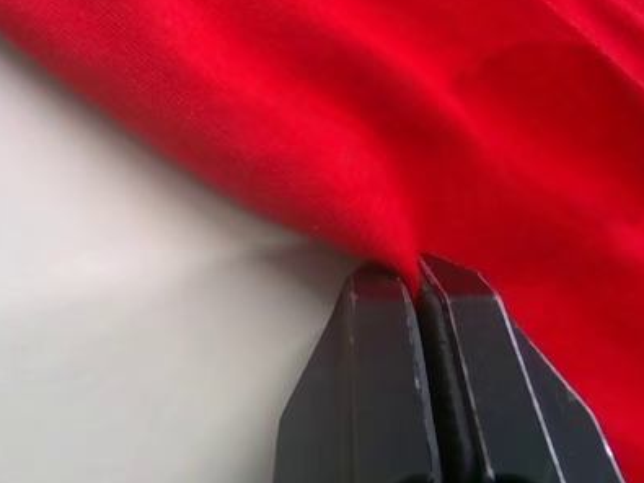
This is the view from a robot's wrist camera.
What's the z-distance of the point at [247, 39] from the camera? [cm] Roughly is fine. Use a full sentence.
The point at [247, 39] lies at roughly 10 centimetres from the camera.
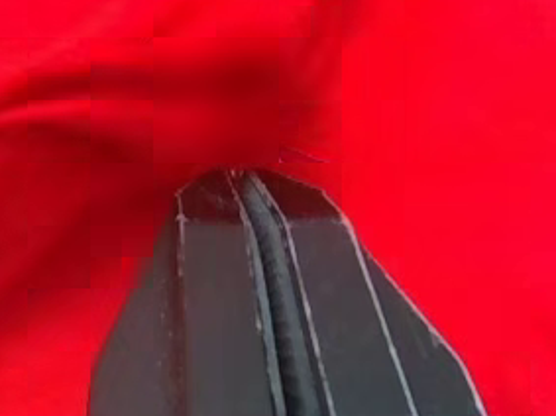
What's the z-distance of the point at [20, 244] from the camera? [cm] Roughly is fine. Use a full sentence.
The point at [20, 244] lies at roughly 8 centimetres from the camera.
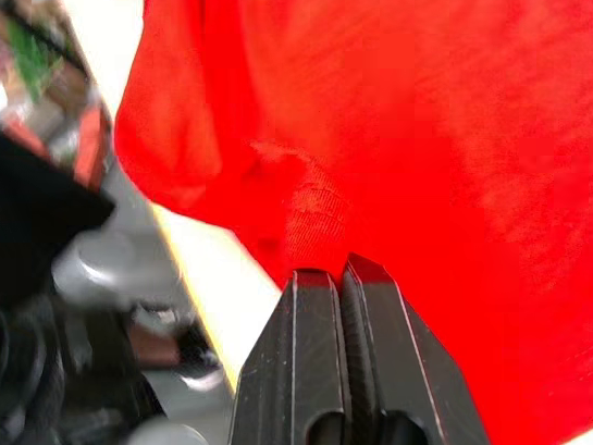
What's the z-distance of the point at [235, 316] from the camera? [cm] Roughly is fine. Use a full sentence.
The point at [235, 316] lies at roughly 18 centimetres from the camera.
